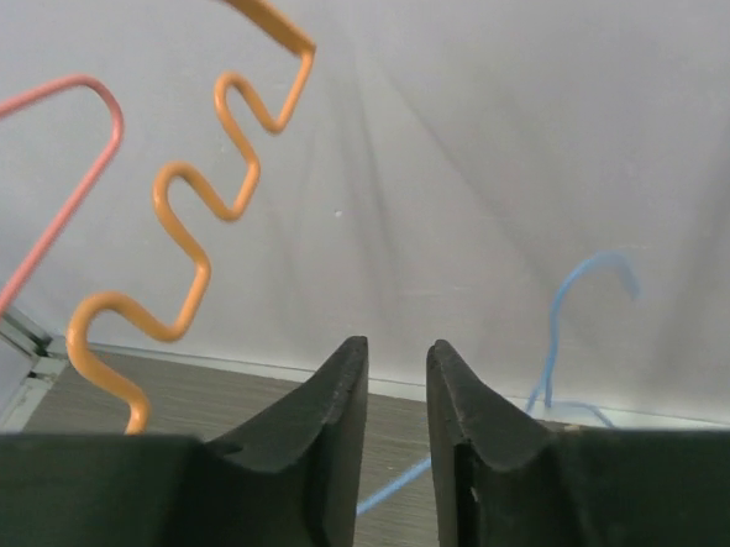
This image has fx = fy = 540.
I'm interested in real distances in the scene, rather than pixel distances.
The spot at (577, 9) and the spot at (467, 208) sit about 13.8 centimeters from each other.
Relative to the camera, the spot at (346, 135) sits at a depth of 33.3 centimeters.
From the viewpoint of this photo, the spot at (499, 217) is 34.8 centimeters away.
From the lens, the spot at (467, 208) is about 35.0 centimeters away.
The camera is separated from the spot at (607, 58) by 25.1 centimeters.
